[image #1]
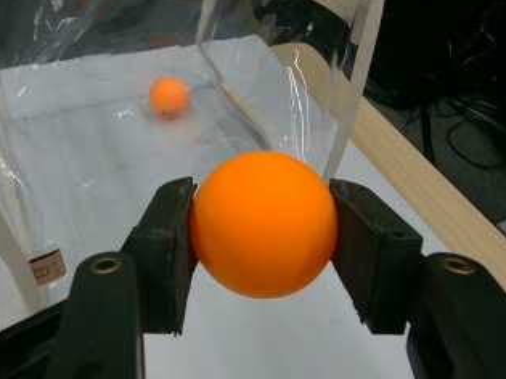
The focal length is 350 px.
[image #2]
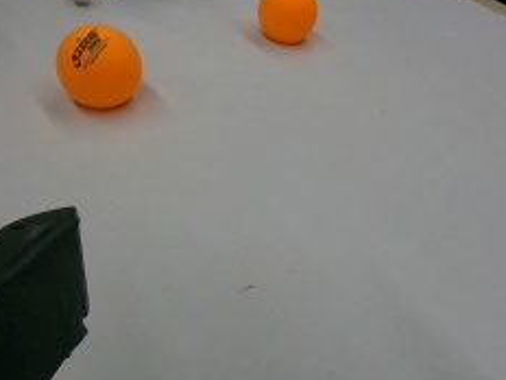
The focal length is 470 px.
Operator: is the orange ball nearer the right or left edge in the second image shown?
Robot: left
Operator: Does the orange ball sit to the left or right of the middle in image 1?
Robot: left
